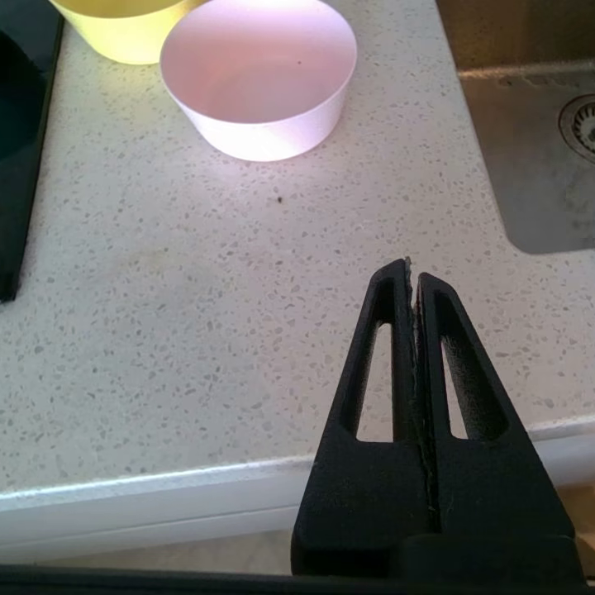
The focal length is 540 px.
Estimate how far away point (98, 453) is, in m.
0.266
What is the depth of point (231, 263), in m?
0.313
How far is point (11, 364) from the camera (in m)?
0.286
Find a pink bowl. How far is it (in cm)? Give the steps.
Location: (259, 78)
Edge pixels: (163, 80), (349, 80)
Apparent size = 349 − 163 = 186 px
Actual size ≈ 11.7 cm
Depth = focal length × actual size ÷ apparent size = 540 × 11.7 ÷ 186 = 34.0 cm
